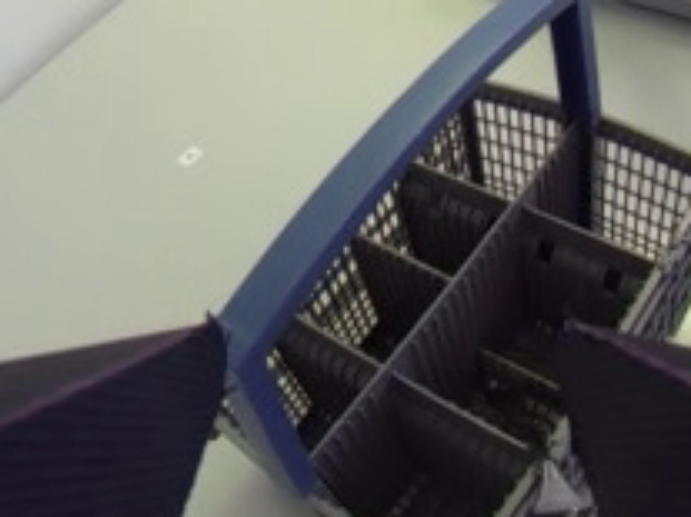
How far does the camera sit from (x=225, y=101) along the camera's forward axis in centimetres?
61.5

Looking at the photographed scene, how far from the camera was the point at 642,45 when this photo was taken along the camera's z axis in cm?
54.1

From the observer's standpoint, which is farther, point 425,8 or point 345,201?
point 425,8

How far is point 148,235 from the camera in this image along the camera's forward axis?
0.542 m

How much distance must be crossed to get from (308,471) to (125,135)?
435mm

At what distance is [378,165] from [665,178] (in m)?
0.190

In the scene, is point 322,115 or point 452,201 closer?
point 452,201

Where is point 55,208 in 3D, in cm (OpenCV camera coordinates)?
(-23.6, -3.5, 58.5)

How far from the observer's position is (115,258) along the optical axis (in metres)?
0.536

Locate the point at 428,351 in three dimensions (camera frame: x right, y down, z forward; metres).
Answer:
(0.035, 0.040, 0.317)

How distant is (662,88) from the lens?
20.08 inches

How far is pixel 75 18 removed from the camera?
74.9 centimetres

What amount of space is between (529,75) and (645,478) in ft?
1.670

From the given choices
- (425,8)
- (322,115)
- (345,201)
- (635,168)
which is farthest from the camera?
(425,8)

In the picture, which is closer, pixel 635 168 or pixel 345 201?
pixel 345 201

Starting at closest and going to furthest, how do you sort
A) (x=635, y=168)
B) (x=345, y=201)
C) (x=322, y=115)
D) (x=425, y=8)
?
(x=345, y=201) < (x=635, y=168) < (x=322, y=115) < (x=425, y=8)

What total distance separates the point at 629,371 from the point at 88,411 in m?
0.059

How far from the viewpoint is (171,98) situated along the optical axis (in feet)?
2.085

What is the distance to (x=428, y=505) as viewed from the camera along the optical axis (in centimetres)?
36.4

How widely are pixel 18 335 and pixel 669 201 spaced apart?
0.435m

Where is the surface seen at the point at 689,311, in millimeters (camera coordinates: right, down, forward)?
(195, 35, 403)

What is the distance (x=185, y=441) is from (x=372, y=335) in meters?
0.301

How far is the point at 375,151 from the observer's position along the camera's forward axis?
0.230m
